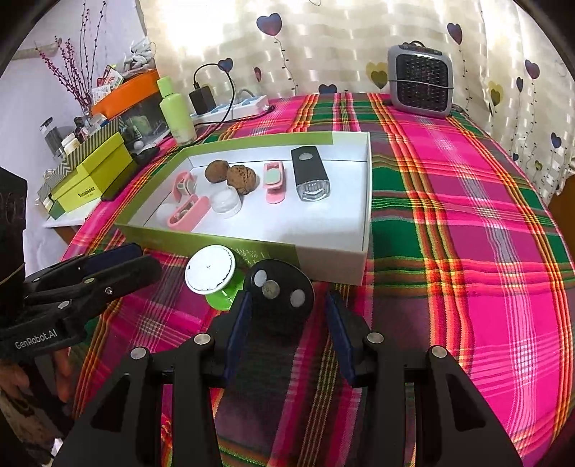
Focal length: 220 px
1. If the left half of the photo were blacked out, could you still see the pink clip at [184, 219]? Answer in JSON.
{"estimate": "no"}
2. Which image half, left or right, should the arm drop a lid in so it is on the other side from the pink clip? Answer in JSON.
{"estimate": "right"}
